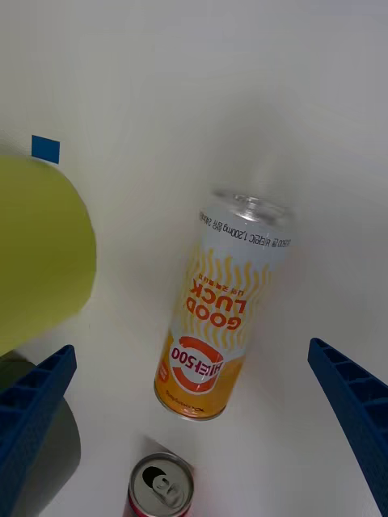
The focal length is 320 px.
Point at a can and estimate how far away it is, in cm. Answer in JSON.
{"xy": [238, 252], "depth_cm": 15.1}
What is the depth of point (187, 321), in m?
0.174
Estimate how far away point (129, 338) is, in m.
0.271
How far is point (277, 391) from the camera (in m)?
0.212
